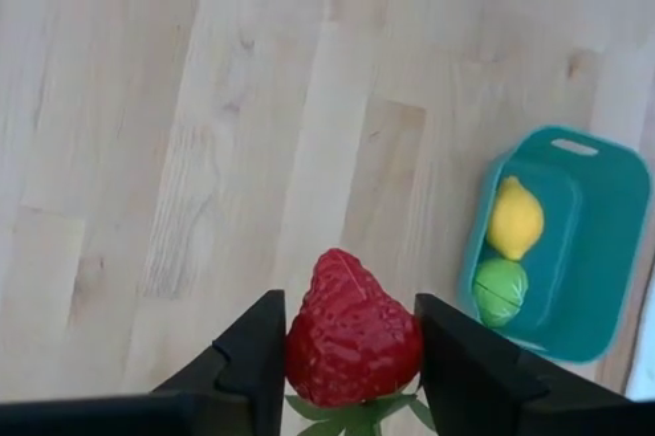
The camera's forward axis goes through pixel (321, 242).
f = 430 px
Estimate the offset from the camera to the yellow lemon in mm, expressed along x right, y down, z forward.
[138, -16, 299]
